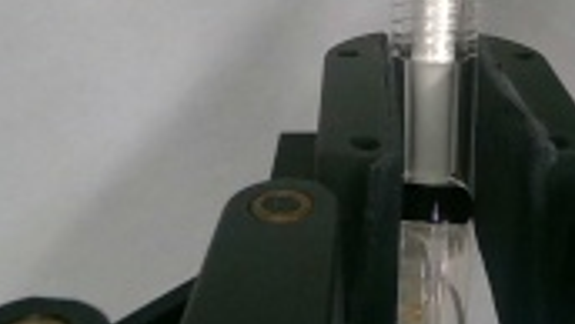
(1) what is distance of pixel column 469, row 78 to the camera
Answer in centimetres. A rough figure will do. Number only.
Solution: 10
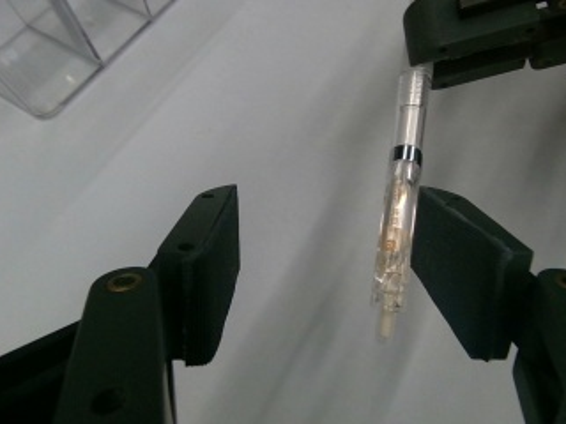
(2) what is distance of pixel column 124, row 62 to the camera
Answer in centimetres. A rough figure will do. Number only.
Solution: 22
